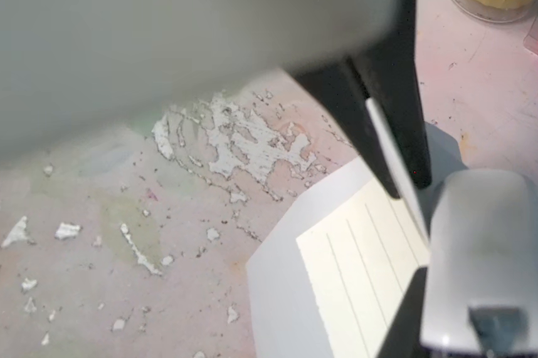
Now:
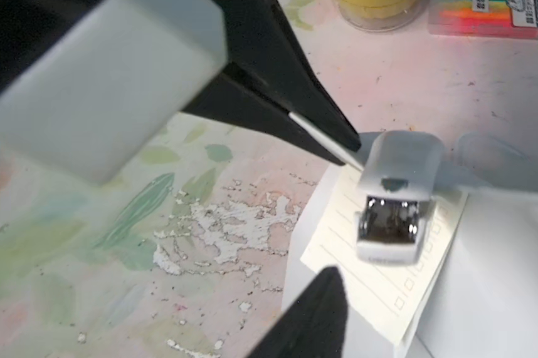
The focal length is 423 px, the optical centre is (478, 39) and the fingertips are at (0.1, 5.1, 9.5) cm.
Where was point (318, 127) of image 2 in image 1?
[393, 135]
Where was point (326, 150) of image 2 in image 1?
[387, 170]
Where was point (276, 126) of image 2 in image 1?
[345, 108]
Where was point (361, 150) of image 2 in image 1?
[429, 189]
